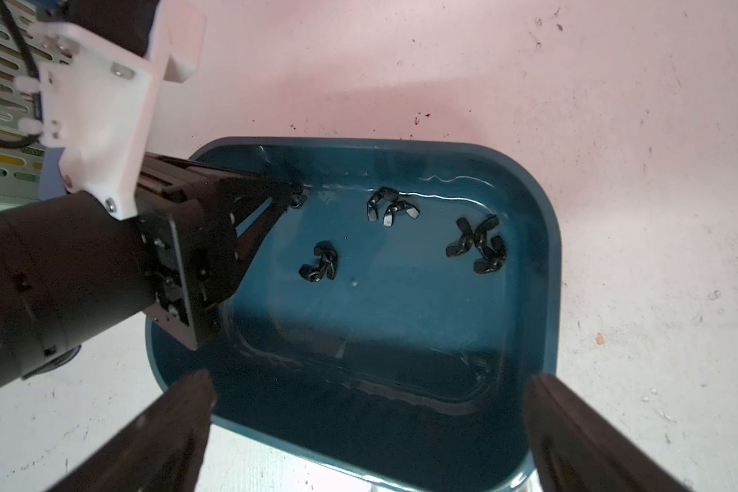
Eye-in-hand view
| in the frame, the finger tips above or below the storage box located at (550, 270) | below |
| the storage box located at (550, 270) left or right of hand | right |
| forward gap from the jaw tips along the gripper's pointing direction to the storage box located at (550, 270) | 7.0 centimeters |
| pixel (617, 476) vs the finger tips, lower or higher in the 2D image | lower |
